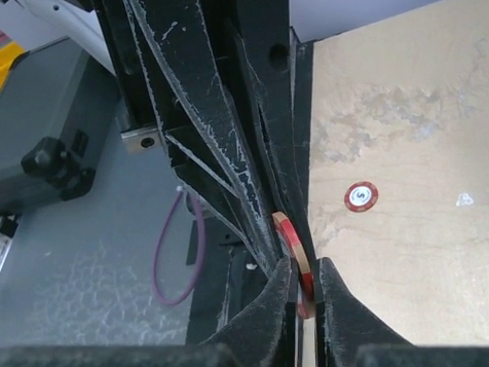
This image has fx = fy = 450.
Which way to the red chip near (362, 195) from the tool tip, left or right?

The answer is right.

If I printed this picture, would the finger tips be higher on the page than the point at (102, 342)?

Yes.

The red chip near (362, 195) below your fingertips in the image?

No.

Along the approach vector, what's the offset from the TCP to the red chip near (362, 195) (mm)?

Around 263 mm to go.

